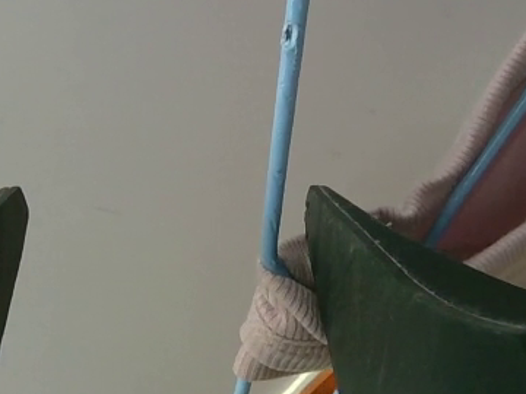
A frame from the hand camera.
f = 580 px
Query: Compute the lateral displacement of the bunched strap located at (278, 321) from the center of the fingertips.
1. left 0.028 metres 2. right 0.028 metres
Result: 2
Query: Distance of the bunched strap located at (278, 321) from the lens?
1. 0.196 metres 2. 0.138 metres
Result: 2
